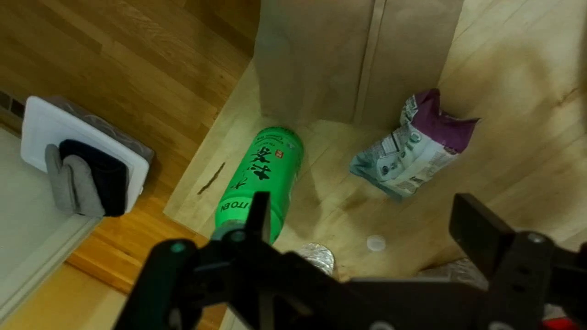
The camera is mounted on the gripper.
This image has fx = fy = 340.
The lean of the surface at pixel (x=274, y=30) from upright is 70 degrees.
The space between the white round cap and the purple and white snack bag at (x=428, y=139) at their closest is 10cm.
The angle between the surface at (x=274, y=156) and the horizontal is 90 degrees.
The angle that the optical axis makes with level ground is 55 degrees.
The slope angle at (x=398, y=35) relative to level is 3 degrees.
